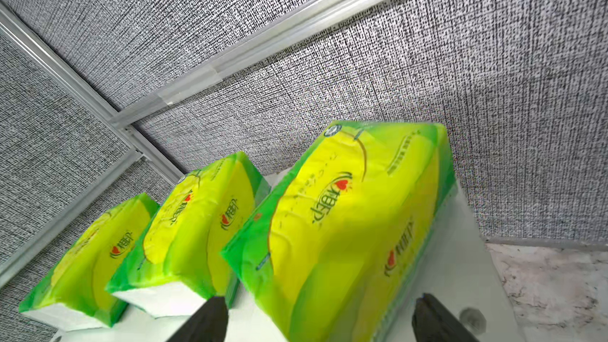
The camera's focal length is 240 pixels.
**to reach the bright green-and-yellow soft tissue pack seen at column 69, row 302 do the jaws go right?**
nope

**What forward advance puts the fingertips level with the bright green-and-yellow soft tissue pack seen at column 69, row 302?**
9 cm

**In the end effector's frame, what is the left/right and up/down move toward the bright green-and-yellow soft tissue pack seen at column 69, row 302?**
25 cm to the left, 12 cm down

